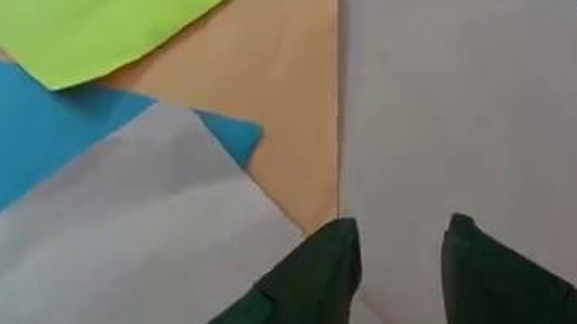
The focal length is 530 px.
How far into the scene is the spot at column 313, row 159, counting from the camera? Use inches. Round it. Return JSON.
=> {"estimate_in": 7}
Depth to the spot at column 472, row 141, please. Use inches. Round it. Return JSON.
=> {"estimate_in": 7}
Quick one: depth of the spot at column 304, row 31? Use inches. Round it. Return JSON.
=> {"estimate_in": 9}
